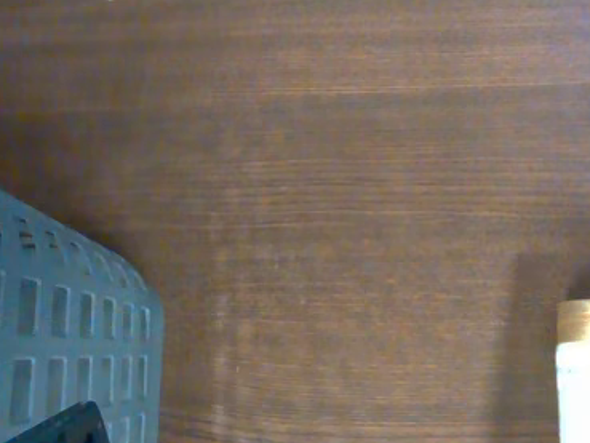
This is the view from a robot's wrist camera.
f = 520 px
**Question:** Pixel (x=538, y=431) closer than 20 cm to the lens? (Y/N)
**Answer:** N

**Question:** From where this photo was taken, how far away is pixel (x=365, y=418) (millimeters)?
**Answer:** about 357 mm

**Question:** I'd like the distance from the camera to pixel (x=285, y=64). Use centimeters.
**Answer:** about 44.5 cm

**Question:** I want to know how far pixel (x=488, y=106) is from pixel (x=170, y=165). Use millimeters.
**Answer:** about 261 mm

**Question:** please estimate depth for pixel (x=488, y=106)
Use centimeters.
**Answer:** about 39.0 cm

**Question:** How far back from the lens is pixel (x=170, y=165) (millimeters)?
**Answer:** about 448 mm

